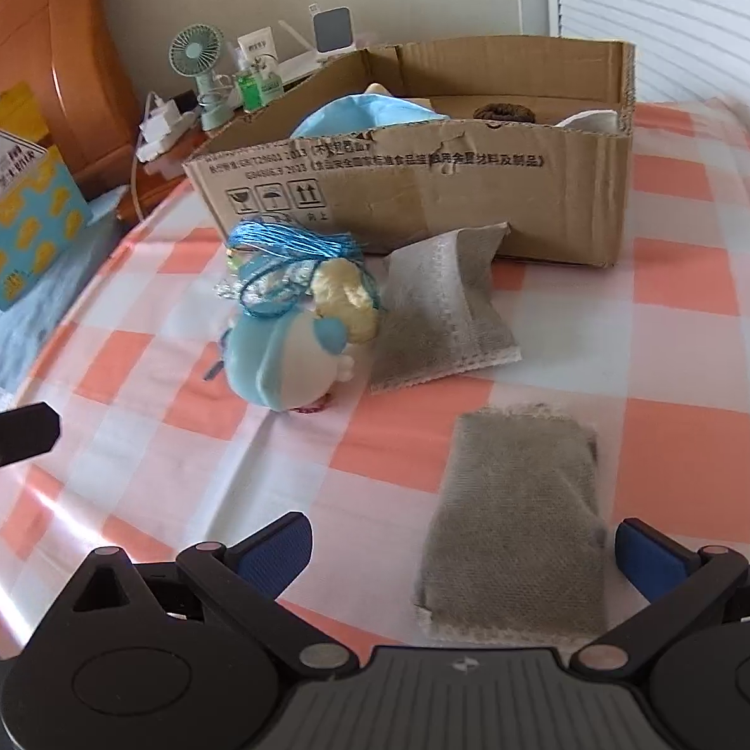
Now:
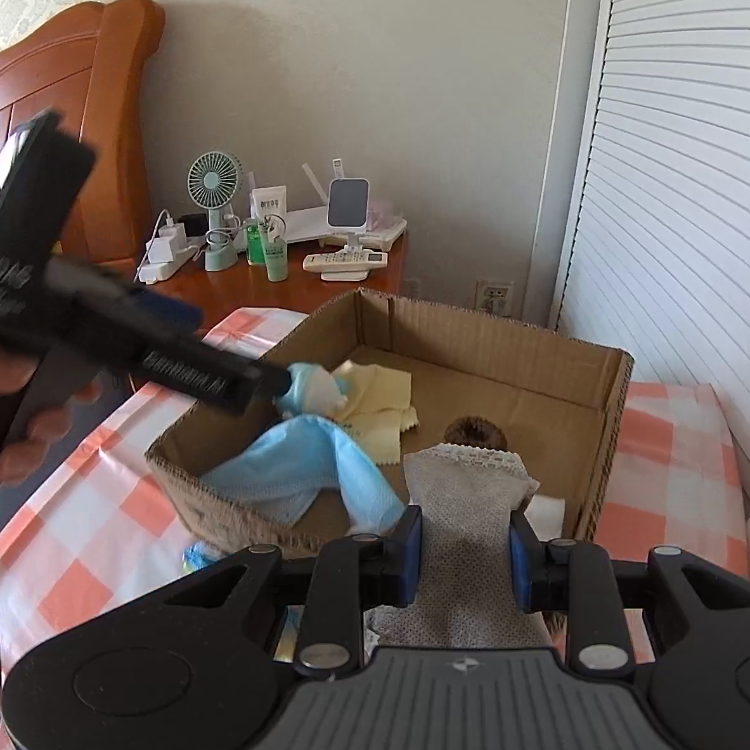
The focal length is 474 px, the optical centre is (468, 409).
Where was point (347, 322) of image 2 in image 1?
[359, 77]
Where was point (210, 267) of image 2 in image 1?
[208, 126]
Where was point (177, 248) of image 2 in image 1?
[173, 119]
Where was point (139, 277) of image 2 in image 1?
[139, 158]
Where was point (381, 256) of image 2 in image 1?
hidden
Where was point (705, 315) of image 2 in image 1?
[696, 43]
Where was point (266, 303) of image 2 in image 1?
hidden
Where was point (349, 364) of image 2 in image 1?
[370, 86]
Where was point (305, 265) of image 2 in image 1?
hidden
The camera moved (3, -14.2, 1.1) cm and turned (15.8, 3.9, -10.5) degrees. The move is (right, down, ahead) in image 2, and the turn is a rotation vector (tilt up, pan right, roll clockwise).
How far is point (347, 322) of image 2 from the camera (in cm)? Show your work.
Match in image 1: (359, 77)
Lens distortion: too large to triangulate
Estimated depth ~ 41.3 cm
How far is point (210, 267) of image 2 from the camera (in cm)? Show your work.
Match in image 1: (208, 126)
Lens distortion: too large to triangulate
Estimated depth ~ 71.7 cm
